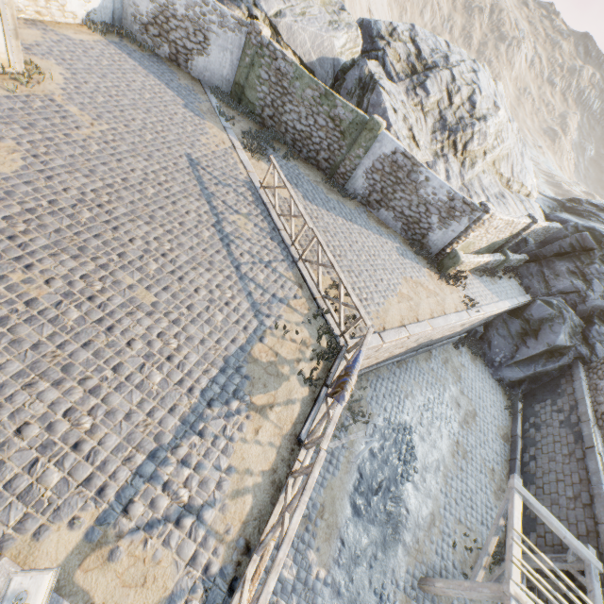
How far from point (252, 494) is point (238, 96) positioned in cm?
1598

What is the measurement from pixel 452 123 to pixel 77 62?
18493mm

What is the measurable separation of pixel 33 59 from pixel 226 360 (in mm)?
11681

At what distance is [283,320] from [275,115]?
11.0 metres

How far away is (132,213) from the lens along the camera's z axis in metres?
7.90

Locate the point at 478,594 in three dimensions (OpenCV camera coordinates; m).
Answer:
(4.45, 7.35, 7.60)

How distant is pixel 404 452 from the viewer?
38.0ft

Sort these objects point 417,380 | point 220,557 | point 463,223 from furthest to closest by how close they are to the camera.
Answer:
point 417,380 > point 463,223 > point 220,557

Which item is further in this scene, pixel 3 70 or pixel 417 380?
pixel 417 380

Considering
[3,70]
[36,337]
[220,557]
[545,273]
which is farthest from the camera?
[545,273]

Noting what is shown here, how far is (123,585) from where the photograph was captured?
4133mm

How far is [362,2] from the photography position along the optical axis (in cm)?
4094

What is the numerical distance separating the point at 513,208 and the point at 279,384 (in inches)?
773

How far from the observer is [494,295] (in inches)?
628

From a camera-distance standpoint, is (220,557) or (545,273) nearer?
(220,557)

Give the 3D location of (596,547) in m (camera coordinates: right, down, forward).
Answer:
(9.38, 7.82, 9.60)

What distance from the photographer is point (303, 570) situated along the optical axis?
795 centimetres

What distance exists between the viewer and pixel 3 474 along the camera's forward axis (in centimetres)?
421

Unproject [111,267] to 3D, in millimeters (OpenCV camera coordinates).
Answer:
(-4255, -771, 6758)

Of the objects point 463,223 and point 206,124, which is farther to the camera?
point 463,223

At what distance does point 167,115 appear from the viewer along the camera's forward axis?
1134 centimetres

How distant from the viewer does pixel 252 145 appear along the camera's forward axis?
12750mm

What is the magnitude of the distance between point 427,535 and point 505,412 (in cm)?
908
